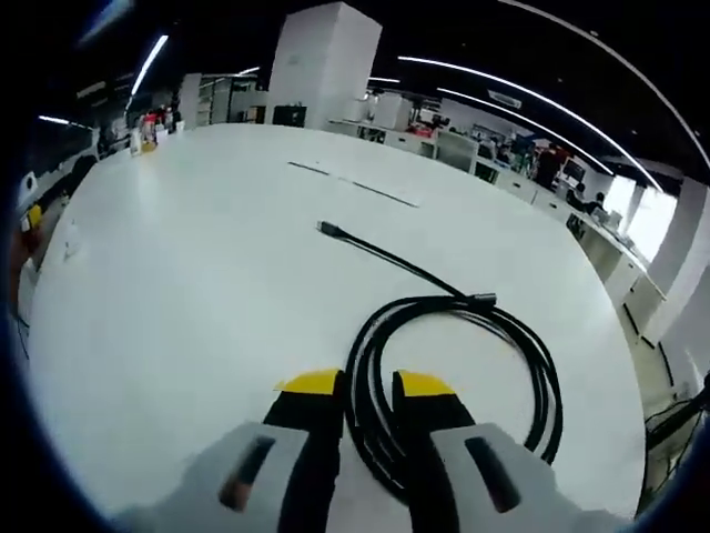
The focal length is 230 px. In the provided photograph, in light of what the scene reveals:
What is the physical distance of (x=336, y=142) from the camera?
782mm

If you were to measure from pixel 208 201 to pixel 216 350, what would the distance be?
0.251 m

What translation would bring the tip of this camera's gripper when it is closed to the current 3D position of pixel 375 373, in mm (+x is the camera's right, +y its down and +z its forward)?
(-7, 5, 1)

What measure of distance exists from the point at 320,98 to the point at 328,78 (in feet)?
1.058

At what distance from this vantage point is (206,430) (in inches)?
3.14

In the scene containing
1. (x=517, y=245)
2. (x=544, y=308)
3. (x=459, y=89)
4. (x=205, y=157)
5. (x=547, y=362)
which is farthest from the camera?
(x=459, y=89)

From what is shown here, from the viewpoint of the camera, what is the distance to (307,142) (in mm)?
716

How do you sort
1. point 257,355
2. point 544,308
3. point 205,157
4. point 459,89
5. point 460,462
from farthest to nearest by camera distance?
point 459,89
point 205,157
point 544,308
point 257,355
point 460,462

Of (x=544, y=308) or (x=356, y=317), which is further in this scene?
(x=544, y=308)

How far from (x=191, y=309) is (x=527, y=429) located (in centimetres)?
25.7

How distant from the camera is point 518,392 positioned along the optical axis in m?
0.131

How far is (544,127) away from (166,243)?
6298 millimetres

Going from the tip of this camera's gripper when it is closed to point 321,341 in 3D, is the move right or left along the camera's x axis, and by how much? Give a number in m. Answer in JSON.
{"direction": "left", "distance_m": 0.041}

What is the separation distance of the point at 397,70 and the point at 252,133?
19.064 ft

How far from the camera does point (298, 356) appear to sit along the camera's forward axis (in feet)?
0.434

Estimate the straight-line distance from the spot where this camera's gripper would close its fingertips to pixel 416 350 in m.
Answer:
0.033

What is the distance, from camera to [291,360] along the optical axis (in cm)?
12.9

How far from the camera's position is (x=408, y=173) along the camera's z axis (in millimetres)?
552

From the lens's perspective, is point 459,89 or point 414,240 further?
point 459,89

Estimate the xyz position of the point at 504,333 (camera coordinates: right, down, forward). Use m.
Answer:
(0.121, 0.055, 0.177)

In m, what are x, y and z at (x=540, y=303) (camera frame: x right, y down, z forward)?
(0.207, 0.039, 0.222)

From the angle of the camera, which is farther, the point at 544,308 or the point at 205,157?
the point at 205,157

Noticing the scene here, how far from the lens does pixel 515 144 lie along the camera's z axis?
4104 mm

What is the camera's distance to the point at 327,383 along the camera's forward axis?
0.309 feet

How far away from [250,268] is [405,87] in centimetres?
649.3

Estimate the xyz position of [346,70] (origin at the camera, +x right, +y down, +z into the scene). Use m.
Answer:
(-0.287, -2.731, 2.310)

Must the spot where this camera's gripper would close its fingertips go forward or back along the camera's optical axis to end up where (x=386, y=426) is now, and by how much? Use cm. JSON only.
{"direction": "back", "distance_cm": 2.4}
